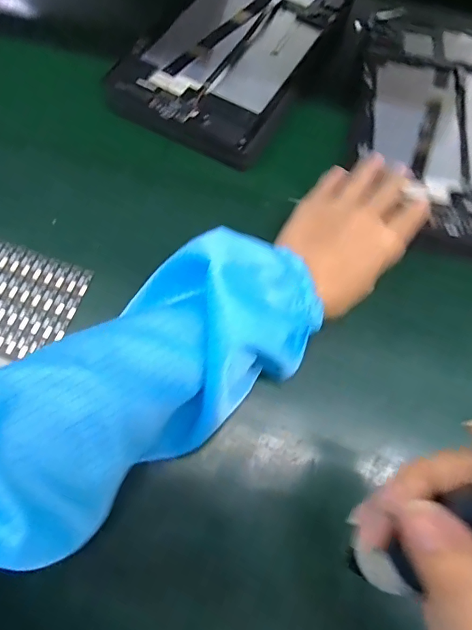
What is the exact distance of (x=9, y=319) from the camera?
1.139 feet

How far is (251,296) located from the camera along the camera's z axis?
10.58 inches

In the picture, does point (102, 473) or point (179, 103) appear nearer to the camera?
point (102, 473)

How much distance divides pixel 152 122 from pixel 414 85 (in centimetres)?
24.1

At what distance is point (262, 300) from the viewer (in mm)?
273

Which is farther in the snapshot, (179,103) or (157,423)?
(179,103)

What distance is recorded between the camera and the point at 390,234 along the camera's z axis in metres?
0.31

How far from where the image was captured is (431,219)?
35.9 centimetres

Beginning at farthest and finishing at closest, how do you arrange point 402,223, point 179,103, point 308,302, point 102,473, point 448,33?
point 448,33
point 179,103
point 402,223
point 308,302
point 102,473

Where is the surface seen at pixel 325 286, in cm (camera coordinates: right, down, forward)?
(6.0, -2.0, 31.3)

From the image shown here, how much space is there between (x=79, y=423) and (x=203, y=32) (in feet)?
1.27

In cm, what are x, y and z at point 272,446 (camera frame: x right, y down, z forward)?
(2.5, 9.1, 33.4)

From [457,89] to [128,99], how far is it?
29.9cm

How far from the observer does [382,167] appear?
0.36 meters

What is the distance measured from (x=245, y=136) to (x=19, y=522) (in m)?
0.32

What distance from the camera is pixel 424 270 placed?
363mm

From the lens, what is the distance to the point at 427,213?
1.162ft

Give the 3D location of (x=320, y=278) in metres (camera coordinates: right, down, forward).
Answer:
(0.056, -0.025, 0.311)

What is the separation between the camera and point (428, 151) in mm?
387

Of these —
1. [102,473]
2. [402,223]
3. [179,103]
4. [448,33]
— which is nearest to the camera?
[102,473]

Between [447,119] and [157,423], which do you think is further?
[447,119]

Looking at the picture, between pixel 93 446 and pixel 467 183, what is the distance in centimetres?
34.1

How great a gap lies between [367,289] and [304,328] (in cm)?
6.1
